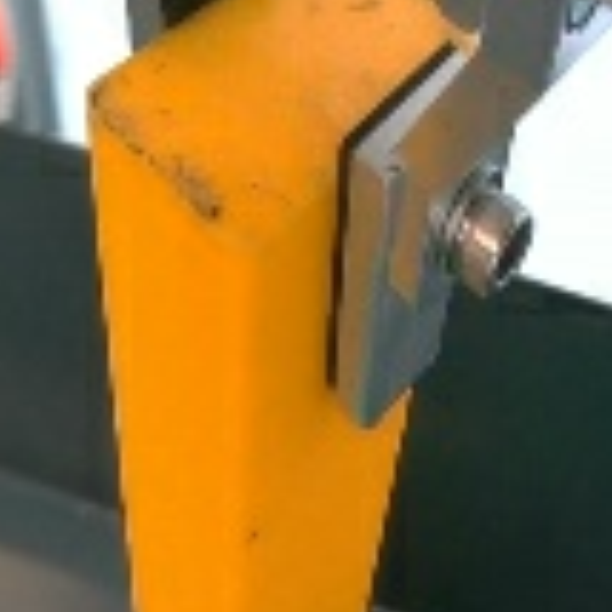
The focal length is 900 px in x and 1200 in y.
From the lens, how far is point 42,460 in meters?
0.458

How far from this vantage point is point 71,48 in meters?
0.464

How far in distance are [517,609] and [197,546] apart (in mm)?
301

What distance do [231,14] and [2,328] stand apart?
12.75 inches

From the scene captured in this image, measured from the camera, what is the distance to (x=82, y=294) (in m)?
0.411

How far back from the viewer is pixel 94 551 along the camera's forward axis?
44.9 cm

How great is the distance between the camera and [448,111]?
0.378 ft

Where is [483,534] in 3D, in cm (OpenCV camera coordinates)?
(8.2, 8.0, 41.5)

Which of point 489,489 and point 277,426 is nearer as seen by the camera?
point 277,426

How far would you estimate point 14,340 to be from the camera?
43.0 cm

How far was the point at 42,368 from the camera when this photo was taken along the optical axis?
1.421 ft

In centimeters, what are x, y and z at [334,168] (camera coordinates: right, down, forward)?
(0.4, -1.3, 12.3)

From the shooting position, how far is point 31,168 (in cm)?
39.0

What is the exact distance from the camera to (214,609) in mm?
170

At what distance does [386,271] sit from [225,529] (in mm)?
49

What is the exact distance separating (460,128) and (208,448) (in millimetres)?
57

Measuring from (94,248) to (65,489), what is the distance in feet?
0.378

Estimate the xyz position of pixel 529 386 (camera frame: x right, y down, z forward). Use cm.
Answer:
(9.3, 2.6, 37.8)

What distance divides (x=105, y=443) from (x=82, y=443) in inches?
0.51
